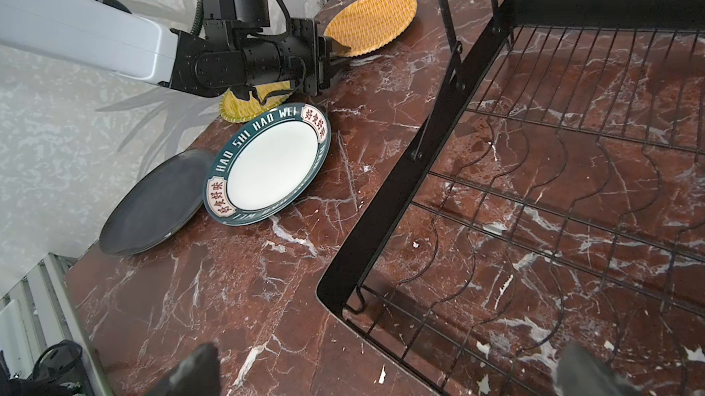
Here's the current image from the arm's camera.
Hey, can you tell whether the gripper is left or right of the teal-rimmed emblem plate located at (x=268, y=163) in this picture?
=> right
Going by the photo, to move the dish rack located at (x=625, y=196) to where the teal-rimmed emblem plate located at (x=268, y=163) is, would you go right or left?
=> left
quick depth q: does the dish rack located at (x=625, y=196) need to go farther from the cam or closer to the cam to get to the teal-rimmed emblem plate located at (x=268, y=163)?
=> farther
